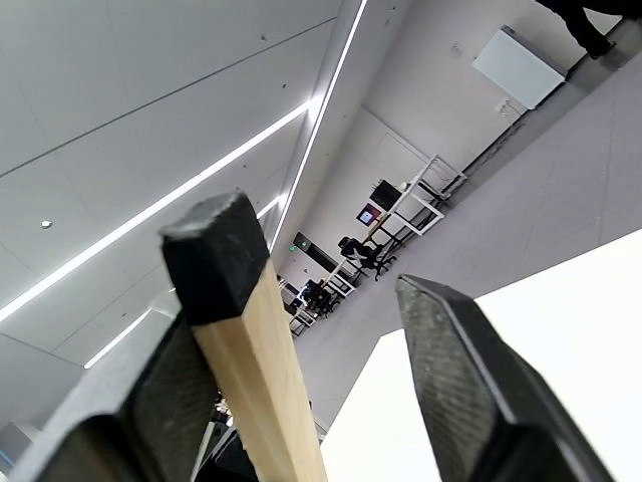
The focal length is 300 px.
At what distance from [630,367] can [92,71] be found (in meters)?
2.359

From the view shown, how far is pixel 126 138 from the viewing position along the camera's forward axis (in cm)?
212.6

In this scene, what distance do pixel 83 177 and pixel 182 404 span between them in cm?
259.4

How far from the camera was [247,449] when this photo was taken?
0.279 feet

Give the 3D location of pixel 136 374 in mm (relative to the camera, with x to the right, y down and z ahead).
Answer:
(-32, 20, 53)

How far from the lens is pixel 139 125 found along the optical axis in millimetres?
2136

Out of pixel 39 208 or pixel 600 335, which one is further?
pixel 39 208

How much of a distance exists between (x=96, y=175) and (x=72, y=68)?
28.40 inches

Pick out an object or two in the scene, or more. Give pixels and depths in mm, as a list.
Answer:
- crossbar (250, 351): 69 mm

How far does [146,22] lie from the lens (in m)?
1.734

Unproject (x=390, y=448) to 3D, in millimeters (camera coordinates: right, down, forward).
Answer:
(107, 284, 461)

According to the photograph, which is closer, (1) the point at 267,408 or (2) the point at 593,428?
(1) the point at 267,408

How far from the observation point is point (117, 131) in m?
2.032

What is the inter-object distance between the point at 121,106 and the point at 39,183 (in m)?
0.680

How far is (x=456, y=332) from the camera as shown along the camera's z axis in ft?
0.212

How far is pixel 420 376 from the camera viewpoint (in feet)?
0.273

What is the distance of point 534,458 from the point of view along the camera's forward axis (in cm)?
4.8

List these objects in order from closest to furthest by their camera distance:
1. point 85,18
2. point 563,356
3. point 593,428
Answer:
1. point 593,428
2. point 563,356
3. point 85,18
